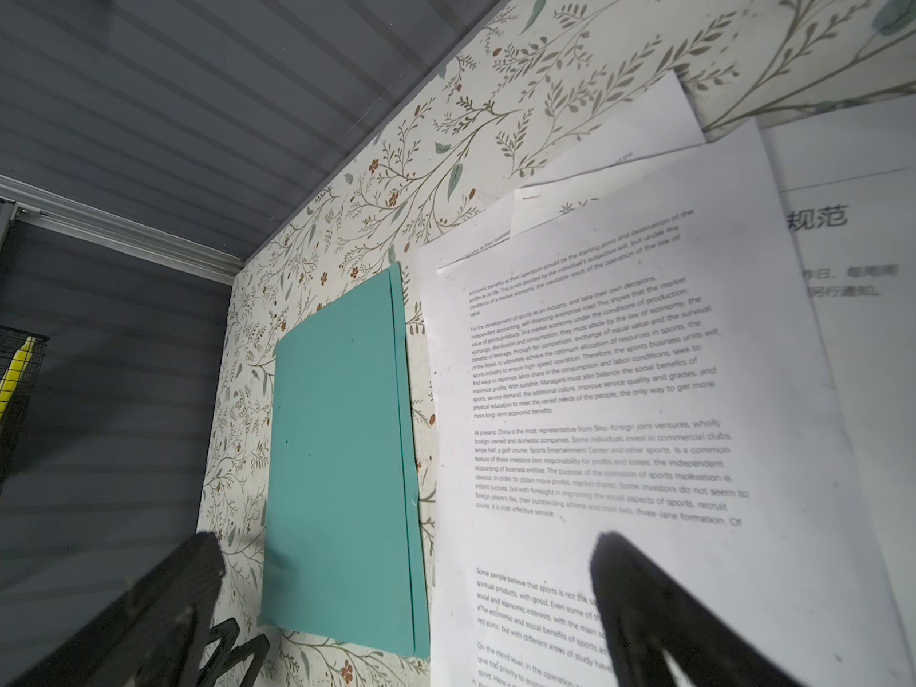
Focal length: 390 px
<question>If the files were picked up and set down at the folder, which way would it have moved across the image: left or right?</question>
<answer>Left.</answer>
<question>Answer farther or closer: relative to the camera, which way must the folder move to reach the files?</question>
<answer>Closer.</answer>
